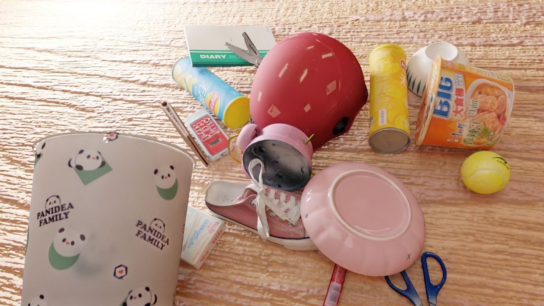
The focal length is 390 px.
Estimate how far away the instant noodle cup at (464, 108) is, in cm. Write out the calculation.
Endpoints: (477, 67), (455, 147)
Real size ≈ 13.4 cm
Size in pixels = √((477 − 455)² + (147 − 67)²) = 83 px
Depth = focal length × real size / size in pixels = 390 × 13.4 / 83 = 63.0 cm
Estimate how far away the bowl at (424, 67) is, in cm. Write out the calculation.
Endpoints: (408, 88), (462, 51)
Real size ≈ 12.4 cm
Size in pixels = √((462 − 408)² + (88 − 51)²) = 65 px
Depth = focal length × real size / size in pixels = 390 × 12.4 / 65 = 74.4 cm
